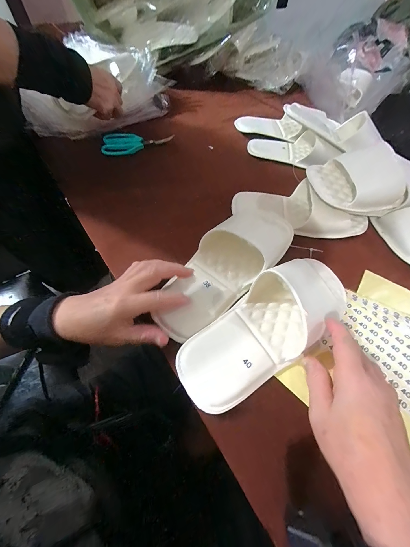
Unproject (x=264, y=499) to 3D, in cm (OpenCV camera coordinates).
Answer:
(5.3, 20.2, 19.7)

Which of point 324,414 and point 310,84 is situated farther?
point 310,84

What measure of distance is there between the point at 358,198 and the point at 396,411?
0.945 ft

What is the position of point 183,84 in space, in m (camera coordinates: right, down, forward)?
(-0.061, -0.551, 0.644)

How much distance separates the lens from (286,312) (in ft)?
0.943

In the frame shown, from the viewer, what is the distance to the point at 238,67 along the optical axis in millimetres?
706

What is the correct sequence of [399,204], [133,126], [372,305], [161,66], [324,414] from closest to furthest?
[324,414] < [372,305] < [399,204] < [133,126] < [161,66]

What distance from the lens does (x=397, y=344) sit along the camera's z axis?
280 mm

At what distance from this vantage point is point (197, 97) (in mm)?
645

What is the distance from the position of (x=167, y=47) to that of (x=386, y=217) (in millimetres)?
677

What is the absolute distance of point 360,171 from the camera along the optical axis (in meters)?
0.331

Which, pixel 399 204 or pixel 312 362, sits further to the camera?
pixel 399 204

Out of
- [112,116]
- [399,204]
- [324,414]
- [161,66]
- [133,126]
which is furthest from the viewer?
[161,66]

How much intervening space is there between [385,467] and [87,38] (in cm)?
107.1

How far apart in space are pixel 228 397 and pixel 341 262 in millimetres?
278

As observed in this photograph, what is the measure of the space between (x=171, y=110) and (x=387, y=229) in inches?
22.35

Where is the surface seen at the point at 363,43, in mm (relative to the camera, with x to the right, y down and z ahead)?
(1184, -1718, 1649)

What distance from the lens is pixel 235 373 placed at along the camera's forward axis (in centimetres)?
24.0

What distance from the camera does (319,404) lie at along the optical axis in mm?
188

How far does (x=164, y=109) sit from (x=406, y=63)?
2.419 m

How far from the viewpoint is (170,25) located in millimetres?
578

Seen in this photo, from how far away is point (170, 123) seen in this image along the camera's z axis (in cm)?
55.8
